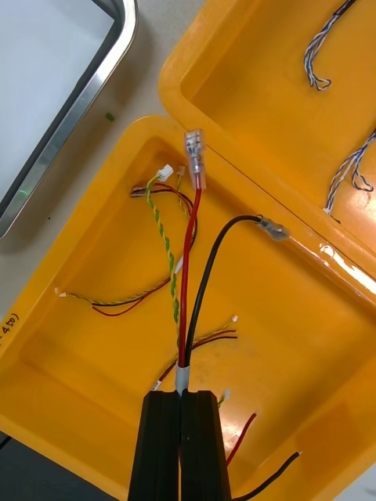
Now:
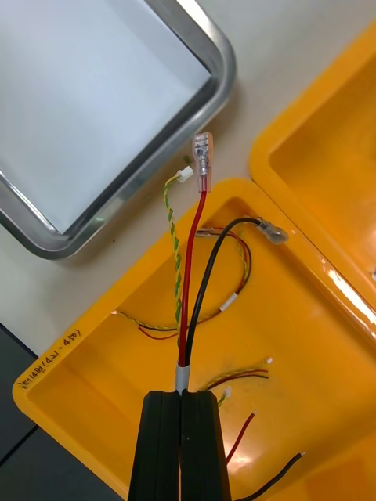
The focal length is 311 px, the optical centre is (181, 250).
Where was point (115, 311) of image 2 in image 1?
[64, 294]
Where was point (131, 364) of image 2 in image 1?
[93, 348]
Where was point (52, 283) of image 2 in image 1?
out of view
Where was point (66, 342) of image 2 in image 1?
[5, 330]
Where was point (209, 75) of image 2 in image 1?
[113, 20]
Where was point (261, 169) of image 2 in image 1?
[174, 101]
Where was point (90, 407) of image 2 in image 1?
[55, 401]
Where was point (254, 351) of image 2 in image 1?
[217, 312]
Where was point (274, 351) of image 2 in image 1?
[238, 307]
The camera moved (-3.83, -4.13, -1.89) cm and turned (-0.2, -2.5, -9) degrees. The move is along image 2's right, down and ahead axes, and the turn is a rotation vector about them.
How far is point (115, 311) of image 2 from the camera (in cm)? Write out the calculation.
Match in image 1: (64, 294)
Lens distortion: small
With the camera's turn undone = (64, 294) rotated by (0.2, 2.5, 9) degrees = (74, 275)
Shift in x = 74 - 115 = -41 px
Pixels from centre = 74 - 181 = -107 px
Depth = (focal length · move right - pixels from centre · move ahead) / shift = (311 · (-3.83) - (-107) · (-1.89)) / (-41) = (-1191.13 - 202.23) / (-41) = -1393.36 / (-41) = 34.0 cm
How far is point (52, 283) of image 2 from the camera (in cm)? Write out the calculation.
Match in image 1: out of view, so can't triangulate
Estimated depth ≈ 34.2 cm
